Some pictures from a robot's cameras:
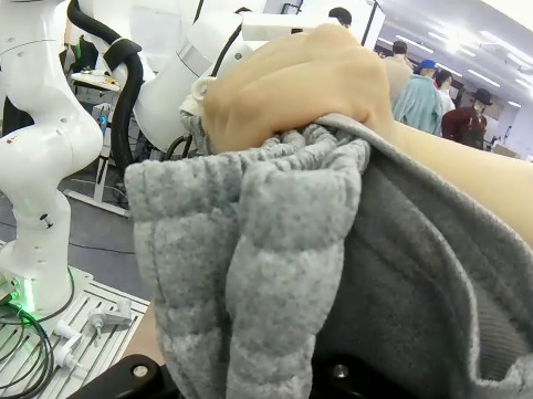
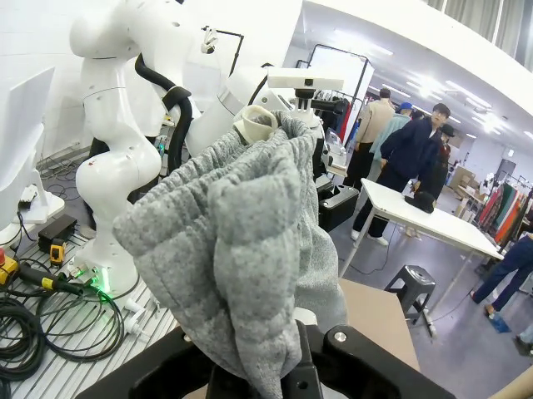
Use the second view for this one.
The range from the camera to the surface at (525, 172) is 4.804 meters.
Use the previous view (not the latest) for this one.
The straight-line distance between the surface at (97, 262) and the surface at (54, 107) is 1.625 meters.
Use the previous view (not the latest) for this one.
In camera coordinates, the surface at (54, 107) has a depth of 0.635 meters.
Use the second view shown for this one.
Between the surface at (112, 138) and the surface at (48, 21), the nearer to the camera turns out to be the surface at (112, 138).
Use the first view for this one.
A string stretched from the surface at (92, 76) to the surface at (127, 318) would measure 1.917 meters.
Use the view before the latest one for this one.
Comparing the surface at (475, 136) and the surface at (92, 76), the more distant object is the surface at (475, 136).
